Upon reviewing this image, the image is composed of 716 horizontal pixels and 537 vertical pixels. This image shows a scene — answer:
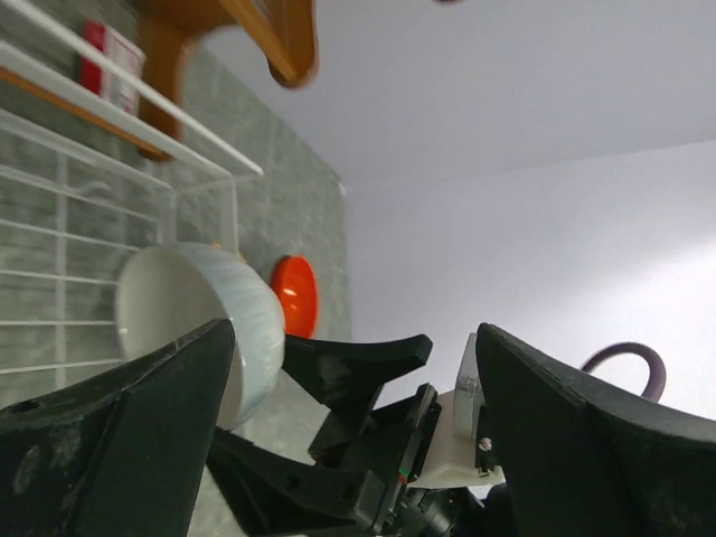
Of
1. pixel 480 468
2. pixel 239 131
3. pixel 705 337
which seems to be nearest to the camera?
pixel 480 468

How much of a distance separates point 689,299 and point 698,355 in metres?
0.106

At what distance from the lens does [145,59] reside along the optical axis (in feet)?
1.326

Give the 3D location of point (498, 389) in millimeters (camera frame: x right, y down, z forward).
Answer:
(40, 33, 123)

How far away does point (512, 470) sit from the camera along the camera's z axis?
0.372 ft

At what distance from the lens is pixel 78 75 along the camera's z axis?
1.110 feet

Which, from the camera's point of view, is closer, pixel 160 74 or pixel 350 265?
pixel 160 74

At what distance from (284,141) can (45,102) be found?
0.430 metres

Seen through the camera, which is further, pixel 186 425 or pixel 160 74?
pixel 160 74

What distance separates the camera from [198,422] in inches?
4.61

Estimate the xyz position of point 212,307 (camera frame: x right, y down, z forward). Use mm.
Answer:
(-78, 19, 236)

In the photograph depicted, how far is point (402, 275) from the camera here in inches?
39.07

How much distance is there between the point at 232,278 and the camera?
0.233m

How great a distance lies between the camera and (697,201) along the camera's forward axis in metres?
0.843

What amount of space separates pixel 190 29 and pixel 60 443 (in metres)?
0.423

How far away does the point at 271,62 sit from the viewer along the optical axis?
1.160 ft

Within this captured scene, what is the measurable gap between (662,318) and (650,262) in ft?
0.363

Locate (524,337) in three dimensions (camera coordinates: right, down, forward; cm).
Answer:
(34.7, 13.6, 90.4)

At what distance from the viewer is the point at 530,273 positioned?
0.914 metres

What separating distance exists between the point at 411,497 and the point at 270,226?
464 mm

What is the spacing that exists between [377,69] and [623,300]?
2.162 ft

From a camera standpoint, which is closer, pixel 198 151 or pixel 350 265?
pixel 198 151

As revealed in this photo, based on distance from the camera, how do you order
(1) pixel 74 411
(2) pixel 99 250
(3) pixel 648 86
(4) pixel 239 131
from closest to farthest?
(1) pixel 74 411 < (2) pixel 99 250 < (4) pixel 239 131 < (3) pixel 648 86
